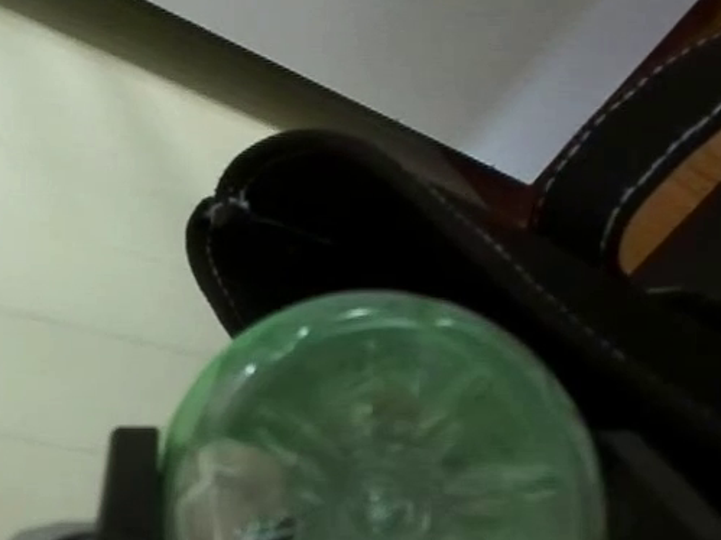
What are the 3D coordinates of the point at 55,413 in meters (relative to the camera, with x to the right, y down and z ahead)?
(-0.135, 0.063, 0.453)

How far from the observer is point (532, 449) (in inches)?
6.23

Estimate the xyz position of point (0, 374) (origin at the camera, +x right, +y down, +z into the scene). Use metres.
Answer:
(-0.158, 0.045, 0.446)

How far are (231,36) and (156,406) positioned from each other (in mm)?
456

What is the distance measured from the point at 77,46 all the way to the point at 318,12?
20.9cm

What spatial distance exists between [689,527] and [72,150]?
23.24 inches

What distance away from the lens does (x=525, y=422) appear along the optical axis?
159 mm

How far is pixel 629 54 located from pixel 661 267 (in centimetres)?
56.5

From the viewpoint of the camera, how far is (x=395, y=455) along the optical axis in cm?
15.9

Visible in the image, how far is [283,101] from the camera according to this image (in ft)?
3.42

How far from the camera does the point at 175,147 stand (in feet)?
2.61

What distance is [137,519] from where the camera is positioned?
0.417 ft

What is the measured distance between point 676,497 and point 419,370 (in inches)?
1.51

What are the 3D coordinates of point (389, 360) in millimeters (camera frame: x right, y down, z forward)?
(4, 14, 160)

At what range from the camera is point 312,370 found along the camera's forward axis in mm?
158

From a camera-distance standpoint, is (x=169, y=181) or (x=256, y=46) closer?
(x=169, y=181)

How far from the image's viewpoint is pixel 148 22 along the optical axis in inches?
37.84

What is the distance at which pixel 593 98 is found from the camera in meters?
1.14

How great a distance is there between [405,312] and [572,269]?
0.466 feet
